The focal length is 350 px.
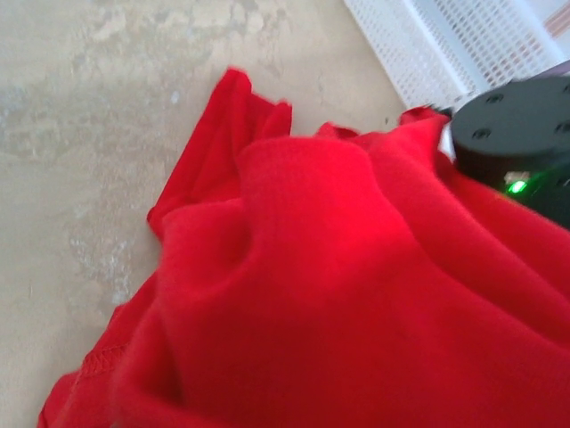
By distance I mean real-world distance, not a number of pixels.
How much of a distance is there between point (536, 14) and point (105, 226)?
0.674 m

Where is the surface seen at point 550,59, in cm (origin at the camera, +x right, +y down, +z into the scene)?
(39.6, -22.4, 50.5)

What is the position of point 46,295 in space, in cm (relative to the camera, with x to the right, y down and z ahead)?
(-18.1, 6.4, 26.4)

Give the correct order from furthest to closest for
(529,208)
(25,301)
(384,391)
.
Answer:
1. (25,301)
2. (529,208)
3. (384,391)

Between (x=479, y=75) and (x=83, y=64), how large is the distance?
0.585 metres

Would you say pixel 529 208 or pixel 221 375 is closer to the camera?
pixel 221 375

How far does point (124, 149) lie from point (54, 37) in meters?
0.144

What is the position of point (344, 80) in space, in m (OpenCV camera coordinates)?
(0.086, -0.179, 0.475)

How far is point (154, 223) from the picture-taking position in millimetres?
307

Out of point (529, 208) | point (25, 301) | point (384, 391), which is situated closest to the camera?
point (384, 391)

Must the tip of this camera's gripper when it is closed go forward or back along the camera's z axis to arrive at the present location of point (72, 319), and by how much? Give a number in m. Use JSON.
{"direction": "forward", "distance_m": 0.171}

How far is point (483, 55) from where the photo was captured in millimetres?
572

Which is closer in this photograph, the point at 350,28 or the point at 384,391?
the point at 384,391

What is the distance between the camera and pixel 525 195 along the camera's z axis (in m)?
0.128

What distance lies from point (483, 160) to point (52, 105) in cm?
35.7

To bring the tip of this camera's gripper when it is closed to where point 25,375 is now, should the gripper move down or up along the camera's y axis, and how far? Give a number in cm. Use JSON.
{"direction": "down", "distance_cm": 8.1}

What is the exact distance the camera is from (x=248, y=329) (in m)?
0.070

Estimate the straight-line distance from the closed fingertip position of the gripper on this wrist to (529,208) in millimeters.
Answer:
106

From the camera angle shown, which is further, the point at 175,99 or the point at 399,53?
the point at 399,53

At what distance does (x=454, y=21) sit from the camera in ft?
1.952

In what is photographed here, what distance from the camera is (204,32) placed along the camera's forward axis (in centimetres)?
42.0

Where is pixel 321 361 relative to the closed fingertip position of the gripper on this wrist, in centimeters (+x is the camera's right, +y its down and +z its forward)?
(0.7, -0.5, -2.7)

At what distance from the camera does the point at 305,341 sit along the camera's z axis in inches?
2.70

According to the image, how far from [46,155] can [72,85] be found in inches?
3.19

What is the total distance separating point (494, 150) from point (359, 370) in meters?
0.107

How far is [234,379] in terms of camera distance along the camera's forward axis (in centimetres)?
6.5

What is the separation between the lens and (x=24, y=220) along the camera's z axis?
278 mm
